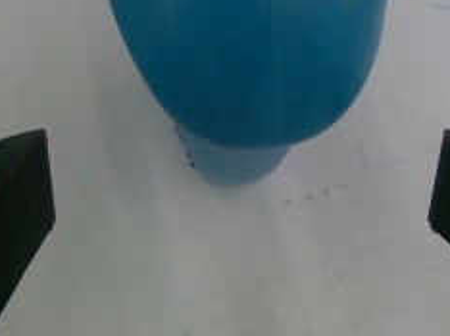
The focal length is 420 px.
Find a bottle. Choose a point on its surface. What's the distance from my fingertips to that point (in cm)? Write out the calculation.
Where the fingertips would meet: at (234, 146), depth ≈ 11.2 cm
Bottle: at (241, 27), depth ≈ 6.5 cm
Forward = object depth − fingertip depth = 6.5 − 11.2 = -4.7 cm
Right of the fingertips ≈ -0.3 cm
Down from the fingertips ≈ -2.1 cm
Distance = √(forward² + right² + down²) = √((-4.7)² + (-0.3)² + (-2.1)²) = 5.2 cm
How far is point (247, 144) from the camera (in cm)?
8.0
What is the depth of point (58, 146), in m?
0.23
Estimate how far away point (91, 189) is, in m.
0.22
